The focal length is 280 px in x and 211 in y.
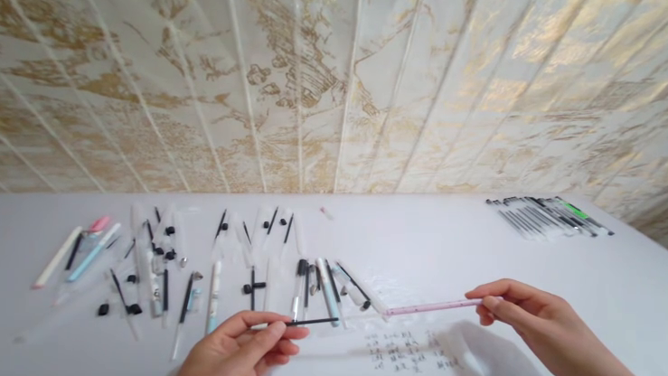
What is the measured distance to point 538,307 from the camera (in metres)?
0.259

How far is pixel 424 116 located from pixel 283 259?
35.2 centimetres

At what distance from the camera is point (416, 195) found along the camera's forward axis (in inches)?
23.91

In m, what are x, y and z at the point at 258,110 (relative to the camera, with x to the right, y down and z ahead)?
(-0.102, -0.139, 0.411)

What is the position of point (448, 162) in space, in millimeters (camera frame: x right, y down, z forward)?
(217, -63, 535)

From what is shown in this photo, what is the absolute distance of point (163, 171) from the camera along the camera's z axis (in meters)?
0.488

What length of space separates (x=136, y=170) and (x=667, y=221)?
1433 mm

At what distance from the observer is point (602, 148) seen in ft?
1.905

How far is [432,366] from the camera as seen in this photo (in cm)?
27.6

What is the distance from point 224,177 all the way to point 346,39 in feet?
1.083

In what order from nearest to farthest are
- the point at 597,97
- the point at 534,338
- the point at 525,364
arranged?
1. the point at 534,338
2. the point at 525,364
3. the point at 597,97

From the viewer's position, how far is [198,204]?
1.631ft

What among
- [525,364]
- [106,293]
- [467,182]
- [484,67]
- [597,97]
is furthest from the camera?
[467,182]

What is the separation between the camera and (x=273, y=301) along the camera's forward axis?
0.333 m

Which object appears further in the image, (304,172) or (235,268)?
(304,172)

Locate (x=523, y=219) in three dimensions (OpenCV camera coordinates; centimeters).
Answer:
(38.2, 8.6, 55.1)

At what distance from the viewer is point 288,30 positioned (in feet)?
1.109

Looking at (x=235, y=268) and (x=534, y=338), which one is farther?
(x=235, y=268)

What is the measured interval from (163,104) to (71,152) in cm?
18.8

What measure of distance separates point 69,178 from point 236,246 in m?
0.321

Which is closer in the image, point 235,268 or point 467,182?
point 235,268

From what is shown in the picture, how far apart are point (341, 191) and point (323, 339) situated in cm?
34.9

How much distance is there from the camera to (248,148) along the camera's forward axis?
46.2cm
